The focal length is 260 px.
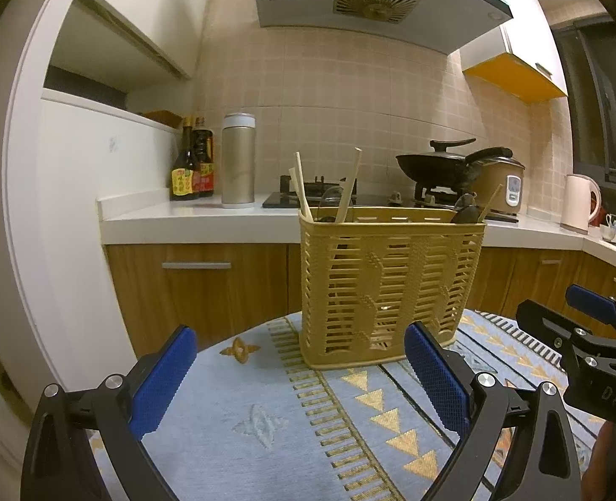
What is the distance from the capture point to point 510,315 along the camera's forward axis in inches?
23.30

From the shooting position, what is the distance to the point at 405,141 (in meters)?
0.985

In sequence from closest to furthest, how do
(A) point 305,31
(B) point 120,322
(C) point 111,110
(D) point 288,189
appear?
(C) point 111,110
(B) point 120,322
(D) point 288,189
(A) point 305,31

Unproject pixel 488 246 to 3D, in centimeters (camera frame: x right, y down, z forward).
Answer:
(41.3, -1.1, 49.1)

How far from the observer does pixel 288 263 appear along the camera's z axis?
0.475m

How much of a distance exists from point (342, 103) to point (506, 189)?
752mm

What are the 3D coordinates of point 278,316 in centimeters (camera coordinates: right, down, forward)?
(-5.9, 13.2, 50.5)

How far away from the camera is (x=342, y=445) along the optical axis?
15.4 centimetres

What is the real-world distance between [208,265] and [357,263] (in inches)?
13.27

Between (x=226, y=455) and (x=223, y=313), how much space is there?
1.230 feet

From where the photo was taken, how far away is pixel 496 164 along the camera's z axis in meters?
0.798

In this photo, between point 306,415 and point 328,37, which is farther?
point 328,37

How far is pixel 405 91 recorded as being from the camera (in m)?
0.920

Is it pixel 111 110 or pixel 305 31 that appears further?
pixel 305 31

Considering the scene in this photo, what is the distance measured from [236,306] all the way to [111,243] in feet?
0.989

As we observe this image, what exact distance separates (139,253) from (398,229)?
0.476 m

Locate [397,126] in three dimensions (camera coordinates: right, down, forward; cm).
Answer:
(38.2, -52.2, 96.5)

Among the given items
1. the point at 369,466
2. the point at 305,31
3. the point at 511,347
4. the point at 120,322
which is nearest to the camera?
the point at 369,466

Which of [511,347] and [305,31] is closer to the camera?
[511,347]

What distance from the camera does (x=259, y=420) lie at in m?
0.176

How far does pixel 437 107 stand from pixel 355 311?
3.773 ft

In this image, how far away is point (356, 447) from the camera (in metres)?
0.151

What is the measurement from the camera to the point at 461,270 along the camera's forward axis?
228mm
